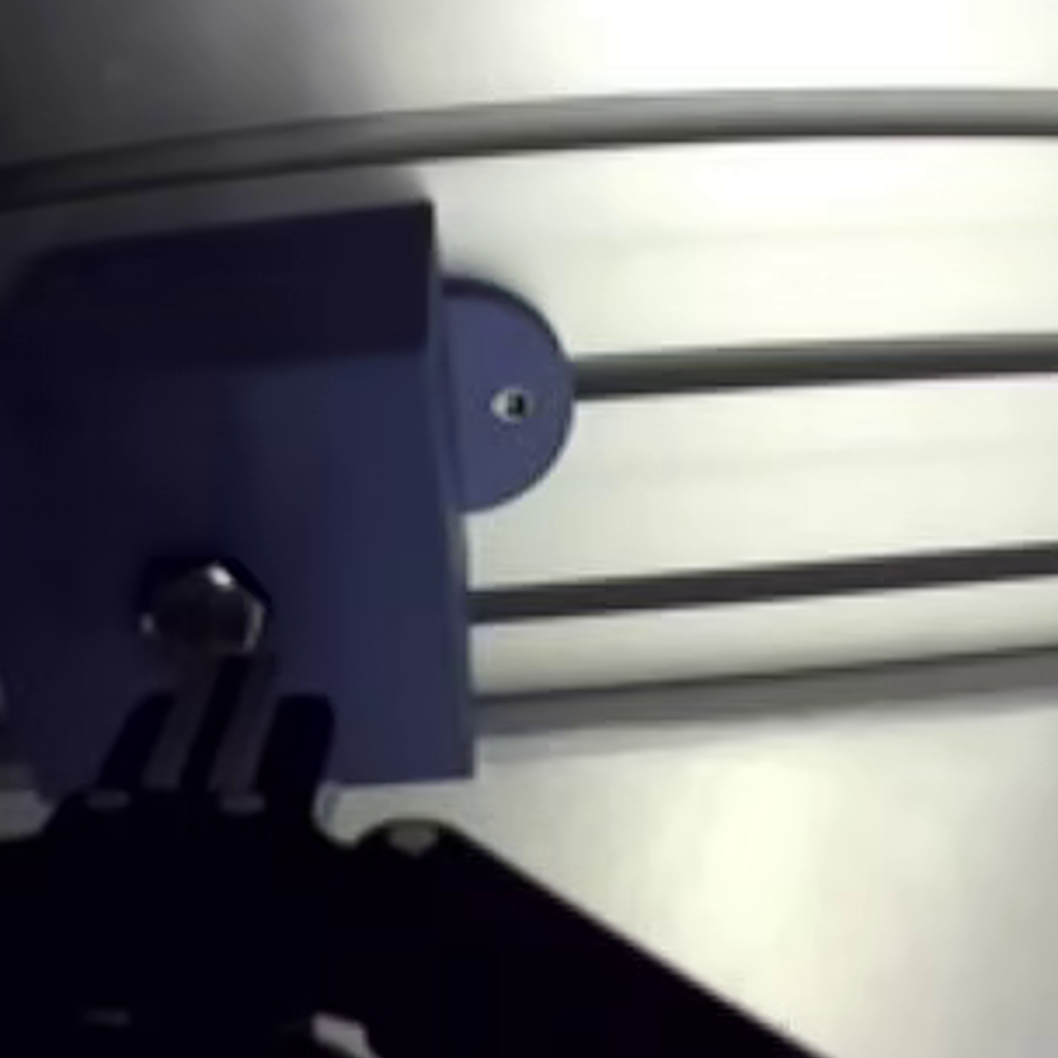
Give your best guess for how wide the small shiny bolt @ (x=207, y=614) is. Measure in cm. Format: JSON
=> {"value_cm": 1.6}
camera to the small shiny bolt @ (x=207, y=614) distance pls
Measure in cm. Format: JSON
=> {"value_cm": 18.7}
